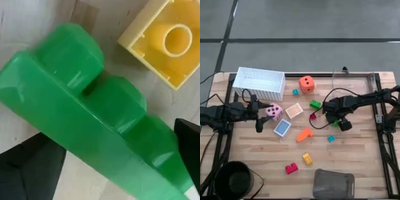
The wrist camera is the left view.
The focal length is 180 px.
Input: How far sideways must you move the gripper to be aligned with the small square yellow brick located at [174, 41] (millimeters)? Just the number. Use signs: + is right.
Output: 17
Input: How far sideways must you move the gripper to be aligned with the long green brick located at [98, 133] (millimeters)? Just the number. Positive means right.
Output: -14
